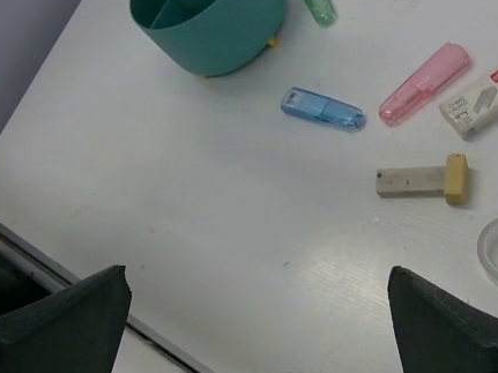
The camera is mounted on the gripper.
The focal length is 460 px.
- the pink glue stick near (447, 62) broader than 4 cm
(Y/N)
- N
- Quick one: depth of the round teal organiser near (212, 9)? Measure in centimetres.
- 40.0 cm
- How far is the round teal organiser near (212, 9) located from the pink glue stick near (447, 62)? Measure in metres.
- 0.208 m
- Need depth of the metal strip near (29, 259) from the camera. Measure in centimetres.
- 54.1 cm
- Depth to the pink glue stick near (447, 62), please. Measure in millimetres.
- 371 mm
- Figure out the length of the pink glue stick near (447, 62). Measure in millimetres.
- 85 mm
